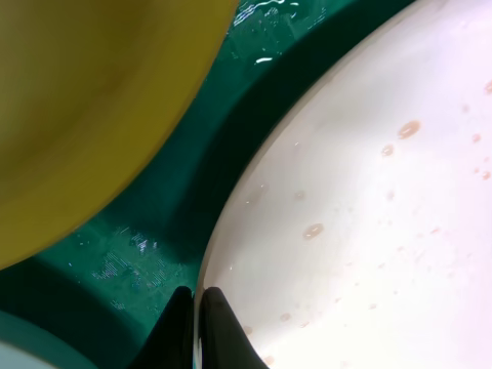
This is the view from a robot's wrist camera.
How far forward, along the gripper's axis, is the white plate located at <381, 288> from the tips of the jaws? Answer: 1.8 cm.
Would the gripper have to move left or right to meet the white plate located at <381, 288>? Answer: Right.
